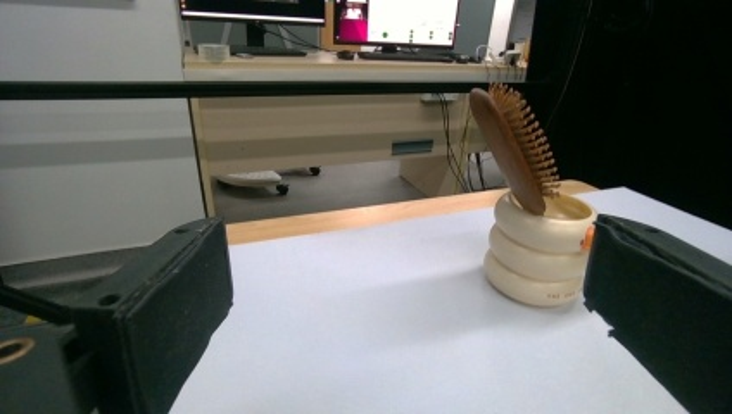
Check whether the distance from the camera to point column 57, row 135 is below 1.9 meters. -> yes
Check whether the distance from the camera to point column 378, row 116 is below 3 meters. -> yes
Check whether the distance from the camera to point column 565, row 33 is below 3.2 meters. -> yes
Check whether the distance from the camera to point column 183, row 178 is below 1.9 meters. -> yes
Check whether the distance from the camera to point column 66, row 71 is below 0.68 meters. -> no
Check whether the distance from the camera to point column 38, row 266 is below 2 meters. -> yes
